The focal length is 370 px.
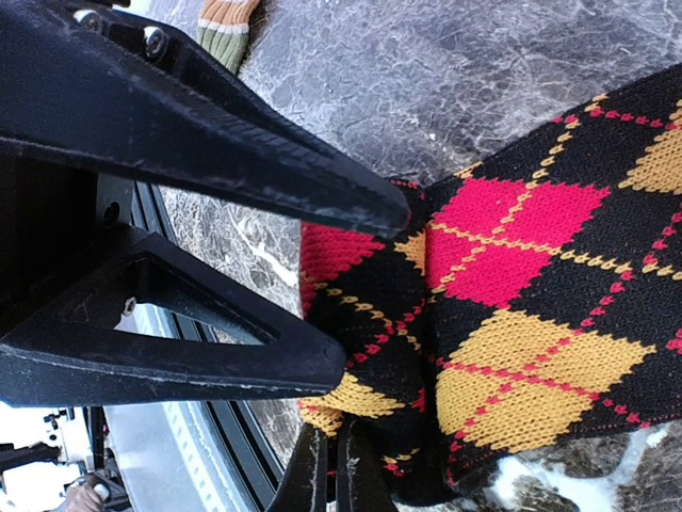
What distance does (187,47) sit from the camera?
7.1cm

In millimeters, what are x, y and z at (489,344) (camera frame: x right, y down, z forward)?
(37, 20, 77)

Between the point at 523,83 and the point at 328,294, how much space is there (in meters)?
0.076

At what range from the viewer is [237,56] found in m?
0.183

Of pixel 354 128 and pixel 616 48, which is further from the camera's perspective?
pixel 354 128

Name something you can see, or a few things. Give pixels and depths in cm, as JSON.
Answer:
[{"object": "striped cuff", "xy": [226, 20], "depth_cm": 19.4}]

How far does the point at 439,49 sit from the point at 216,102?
0.238ft

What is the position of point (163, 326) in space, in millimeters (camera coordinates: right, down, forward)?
(-128, 54, 256)

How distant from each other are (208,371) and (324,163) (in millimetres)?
42

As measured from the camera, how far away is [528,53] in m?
0.079

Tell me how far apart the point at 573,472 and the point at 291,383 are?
0.251 feet

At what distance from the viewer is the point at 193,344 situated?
66 millimetres

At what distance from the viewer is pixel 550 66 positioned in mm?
75

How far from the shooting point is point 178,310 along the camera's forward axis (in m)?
0.096

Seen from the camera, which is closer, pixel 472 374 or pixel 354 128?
pixel 472 374

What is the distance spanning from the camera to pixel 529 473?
7.6cm

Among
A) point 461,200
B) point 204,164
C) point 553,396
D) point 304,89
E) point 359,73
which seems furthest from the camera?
point 304,89

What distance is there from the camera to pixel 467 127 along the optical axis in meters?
0.094
